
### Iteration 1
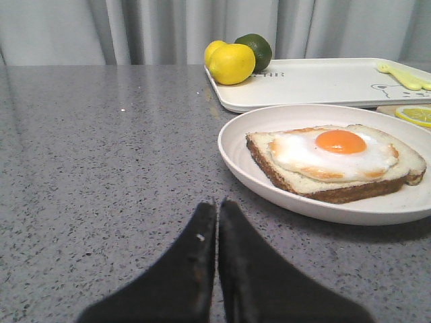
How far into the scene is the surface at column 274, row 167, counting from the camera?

approx. 0.262 m

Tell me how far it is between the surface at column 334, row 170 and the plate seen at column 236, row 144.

approx. 0.100 m


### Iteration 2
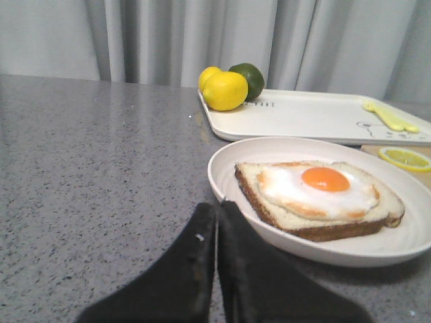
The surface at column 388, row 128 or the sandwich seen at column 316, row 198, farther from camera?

the surface at column 388, row 128

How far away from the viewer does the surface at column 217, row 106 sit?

approx. 0.529 m

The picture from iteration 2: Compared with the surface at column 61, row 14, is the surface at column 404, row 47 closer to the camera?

no

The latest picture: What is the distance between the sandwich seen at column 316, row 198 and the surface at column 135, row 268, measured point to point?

approx. 0.148 m

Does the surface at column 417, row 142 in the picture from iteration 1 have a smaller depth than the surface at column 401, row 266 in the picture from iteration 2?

no

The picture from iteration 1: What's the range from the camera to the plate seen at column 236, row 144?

approx. 0.317 m

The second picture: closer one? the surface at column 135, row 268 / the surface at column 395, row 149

the surface at column 135, row 268

